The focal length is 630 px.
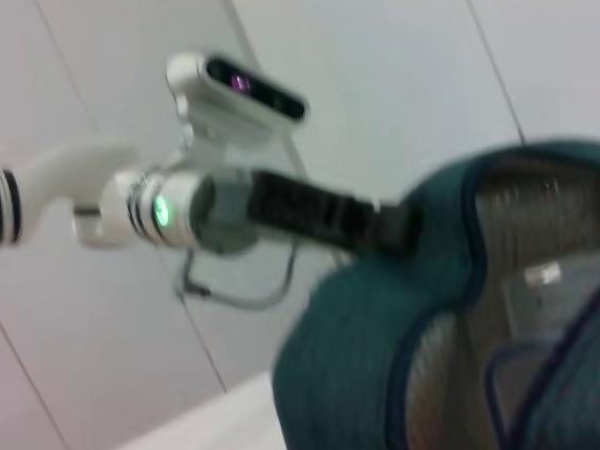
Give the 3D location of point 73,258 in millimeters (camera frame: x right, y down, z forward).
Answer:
(-488, 72, 1391)

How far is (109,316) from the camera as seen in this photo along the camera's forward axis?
1.419 m

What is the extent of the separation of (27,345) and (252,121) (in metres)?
1.173

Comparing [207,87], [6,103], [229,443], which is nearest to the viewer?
[207,87]

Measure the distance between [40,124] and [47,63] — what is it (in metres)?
0.127

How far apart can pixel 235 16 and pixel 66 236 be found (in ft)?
1.976

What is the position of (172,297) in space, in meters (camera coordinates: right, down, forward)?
(-0.287, 0.163, 1.441)

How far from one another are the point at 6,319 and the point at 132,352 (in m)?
0.271

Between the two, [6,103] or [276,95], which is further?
[6,103]

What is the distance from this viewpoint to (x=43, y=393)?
141.2 cm

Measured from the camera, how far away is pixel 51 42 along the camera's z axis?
52.80 inches

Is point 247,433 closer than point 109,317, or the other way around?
point 247,433

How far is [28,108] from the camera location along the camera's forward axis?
1.348 meters

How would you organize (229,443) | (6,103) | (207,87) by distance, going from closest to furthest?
(207,87)
(229,443)
(6,103)

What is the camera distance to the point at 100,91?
4.501 ft

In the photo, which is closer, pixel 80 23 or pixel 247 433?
pixel 247 433

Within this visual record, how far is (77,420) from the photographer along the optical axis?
143.6 cm

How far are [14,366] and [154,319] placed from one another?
306 mm

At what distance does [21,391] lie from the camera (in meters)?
1.399

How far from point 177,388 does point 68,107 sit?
66.9 cm

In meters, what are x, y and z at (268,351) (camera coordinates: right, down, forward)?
(-0.075, 0.299, 1.501)

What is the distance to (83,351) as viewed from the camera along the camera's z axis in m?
1.418

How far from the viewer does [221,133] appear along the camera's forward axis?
412 mm
